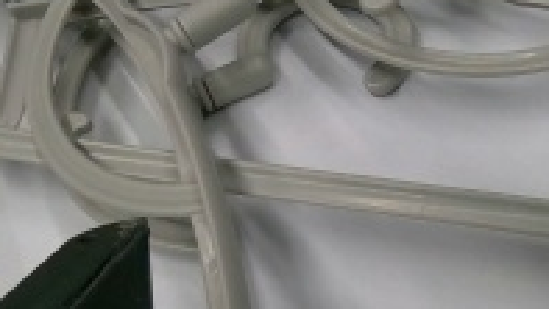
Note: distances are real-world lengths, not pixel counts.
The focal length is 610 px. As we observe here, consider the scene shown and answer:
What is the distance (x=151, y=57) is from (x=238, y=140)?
39mm

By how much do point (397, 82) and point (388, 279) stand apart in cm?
7.5

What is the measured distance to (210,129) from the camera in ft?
0.715

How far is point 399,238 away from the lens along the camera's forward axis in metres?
0.180

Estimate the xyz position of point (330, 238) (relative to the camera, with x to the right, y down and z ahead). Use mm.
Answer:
(17, 26, 184)

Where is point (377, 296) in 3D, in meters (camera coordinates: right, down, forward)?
(0.030, 0.041, 0.170)

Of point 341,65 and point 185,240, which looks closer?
point 185,240

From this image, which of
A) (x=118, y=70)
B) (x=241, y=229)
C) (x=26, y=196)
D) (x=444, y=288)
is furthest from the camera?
(x=118, y=70)

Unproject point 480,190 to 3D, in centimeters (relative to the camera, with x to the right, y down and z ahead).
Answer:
(6.0, 1.1, 17.2)

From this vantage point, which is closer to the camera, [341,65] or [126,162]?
[126,162]

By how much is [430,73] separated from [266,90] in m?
0.059

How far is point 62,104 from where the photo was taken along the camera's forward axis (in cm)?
22.6

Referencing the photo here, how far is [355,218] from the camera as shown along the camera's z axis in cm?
18.7

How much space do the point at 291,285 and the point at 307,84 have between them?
0.078 m

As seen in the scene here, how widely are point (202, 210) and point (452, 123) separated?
8.9 cm

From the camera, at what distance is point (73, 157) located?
0.626ft

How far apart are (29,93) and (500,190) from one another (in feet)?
0.511

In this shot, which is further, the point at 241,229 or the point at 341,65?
the point at 341,65

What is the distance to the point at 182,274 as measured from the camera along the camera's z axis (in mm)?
186

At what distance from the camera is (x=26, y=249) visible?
0.661 ft

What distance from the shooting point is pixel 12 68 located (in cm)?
22.5

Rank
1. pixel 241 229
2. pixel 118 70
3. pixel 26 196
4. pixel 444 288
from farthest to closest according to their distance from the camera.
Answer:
pixel 118 70 → pixel 26 196 → pixel 241 229 → pixel 444 288

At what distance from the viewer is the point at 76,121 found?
214 mm
